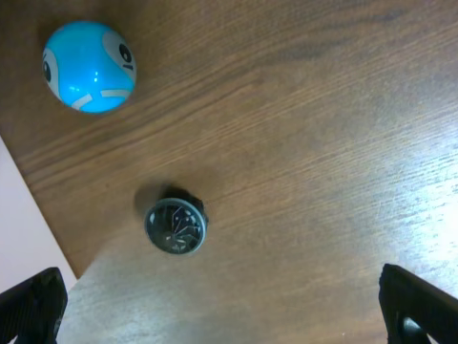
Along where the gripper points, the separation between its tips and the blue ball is 0.13 m.
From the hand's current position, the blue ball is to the left.
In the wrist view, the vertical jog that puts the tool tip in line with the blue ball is 0.06 m up.
